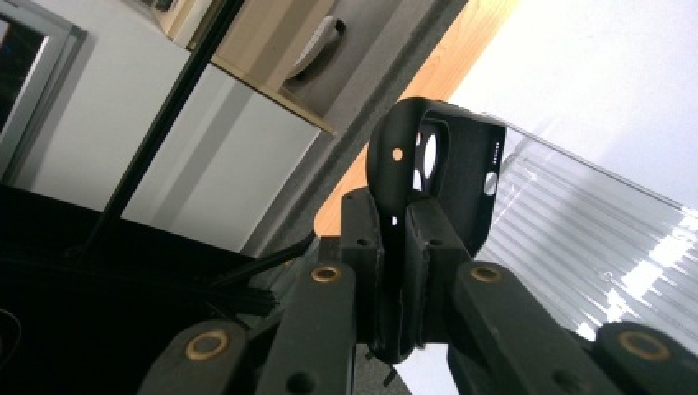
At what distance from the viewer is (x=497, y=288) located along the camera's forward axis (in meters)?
0.066

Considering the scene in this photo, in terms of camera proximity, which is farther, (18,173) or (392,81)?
(392,81)

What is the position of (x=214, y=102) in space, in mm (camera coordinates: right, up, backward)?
(-481, 335, -1266)

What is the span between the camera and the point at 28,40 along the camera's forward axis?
0.949 meters

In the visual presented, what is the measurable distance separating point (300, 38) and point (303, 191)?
63.5 cm

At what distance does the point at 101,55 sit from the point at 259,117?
0.520 meters

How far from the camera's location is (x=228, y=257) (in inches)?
53.42

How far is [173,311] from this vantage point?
1207 millimetres

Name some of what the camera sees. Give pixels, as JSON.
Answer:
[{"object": "phone case", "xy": [448, 165]}]

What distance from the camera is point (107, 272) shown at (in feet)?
3.487

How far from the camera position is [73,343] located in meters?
0.936

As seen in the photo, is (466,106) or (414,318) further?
(466,106)

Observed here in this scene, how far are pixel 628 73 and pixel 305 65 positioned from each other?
166.1cm

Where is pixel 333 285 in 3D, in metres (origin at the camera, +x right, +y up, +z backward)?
(-0.003, -0.017, -0.069)

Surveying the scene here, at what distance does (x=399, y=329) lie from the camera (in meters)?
0.094

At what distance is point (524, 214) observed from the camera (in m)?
0.312

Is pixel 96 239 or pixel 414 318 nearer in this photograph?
pixel 414 318

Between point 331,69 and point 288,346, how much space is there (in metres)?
1.843
